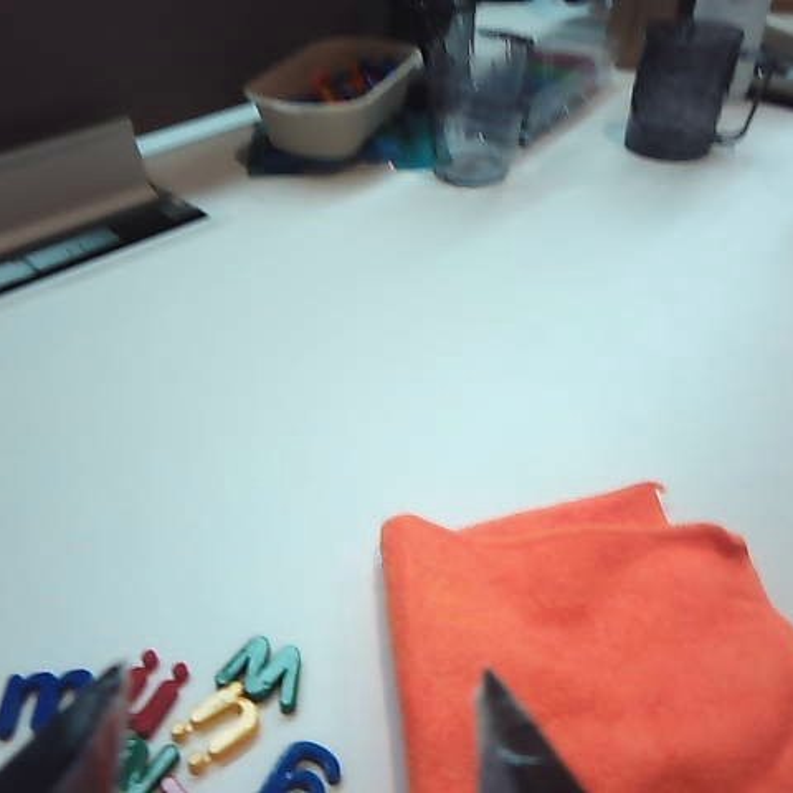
Prompt: how far do I still have to push forward to be even with the orange cloth at [630, 626]
Answer in cm.
Response: 14.3 cm.

Prompt: What's the horizontal offset of the orange cloth at [630, 626] from the tool tip in this view in cm?
Response: Right by 10.6 cm.

